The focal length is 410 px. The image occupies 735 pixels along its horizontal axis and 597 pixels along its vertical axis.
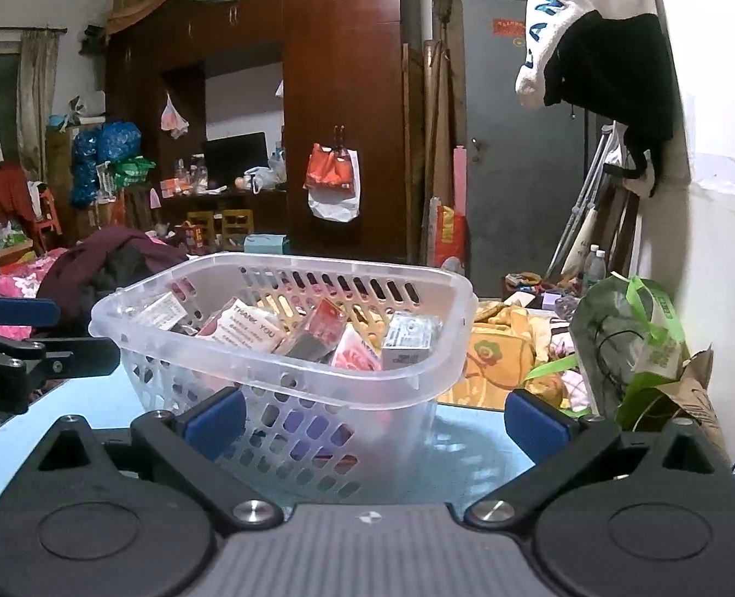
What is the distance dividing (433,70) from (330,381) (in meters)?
2.614

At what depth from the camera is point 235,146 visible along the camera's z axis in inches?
110.20

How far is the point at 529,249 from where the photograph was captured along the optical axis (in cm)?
240.7

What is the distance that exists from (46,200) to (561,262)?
12.336 feet

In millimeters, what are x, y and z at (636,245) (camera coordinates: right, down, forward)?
(941, -186, 1195)

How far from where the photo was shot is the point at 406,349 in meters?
0.259

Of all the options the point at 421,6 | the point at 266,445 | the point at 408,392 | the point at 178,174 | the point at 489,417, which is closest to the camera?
the point at 408,392

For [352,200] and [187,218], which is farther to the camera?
[187,218]

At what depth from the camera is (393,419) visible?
8.72 inches

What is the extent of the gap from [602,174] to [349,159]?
4.572 ft

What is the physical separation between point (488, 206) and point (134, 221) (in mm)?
2534

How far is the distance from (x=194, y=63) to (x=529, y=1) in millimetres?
2541

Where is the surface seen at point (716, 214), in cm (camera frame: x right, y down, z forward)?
(77.2, -18.5, 64.2)

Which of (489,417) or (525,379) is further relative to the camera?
(525,379)

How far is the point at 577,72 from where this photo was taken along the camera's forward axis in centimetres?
84.0

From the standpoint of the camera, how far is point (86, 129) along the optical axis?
261.6 cm

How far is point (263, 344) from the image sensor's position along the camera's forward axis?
285 mm

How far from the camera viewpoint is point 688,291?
2.595 feet

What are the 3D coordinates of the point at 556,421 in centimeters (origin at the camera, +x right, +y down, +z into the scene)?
(4.8, 3.1, 9.2)

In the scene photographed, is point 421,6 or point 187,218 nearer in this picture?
point 421,6

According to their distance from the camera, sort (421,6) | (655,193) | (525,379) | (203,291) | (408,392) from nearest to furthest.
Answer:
1. (408,392)
2. (203,291)
3. (525,379)
4. (655,193)
5. (421,6)

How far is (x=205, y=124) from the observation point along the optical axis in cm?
306.3

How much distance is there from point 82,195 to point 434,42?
9.350ft
